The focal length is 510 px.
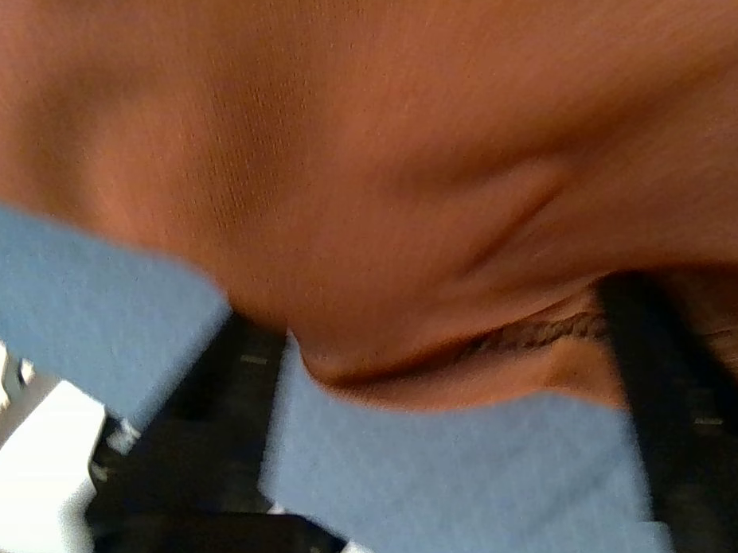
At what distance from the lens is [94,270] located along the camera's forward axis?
14.9 centimetres

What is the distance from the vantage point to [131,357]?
0.534 feet

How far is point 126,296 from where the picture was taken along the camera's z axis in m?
0.152

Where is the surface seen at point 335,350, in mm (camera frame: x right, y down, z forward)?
(-7, 17, 118)

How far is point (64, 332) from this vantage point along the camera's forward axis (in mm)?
164

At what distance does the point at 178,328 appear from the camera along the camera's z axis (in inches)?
6.02

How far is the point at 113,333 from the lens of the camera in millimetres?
160

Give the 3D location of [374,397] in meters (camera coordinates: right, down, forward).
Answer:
(0.002, 0.030, 0.127)

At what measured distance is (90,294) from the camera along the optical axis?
154mm

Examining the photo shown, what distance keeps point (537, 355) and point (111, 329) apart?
0.124 metres

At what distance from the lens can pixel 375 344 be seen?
0.385ft

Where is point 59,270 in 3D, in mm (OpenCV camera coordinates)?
(-88, -2, 152)

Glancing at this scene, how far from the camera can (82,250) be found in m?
0.147
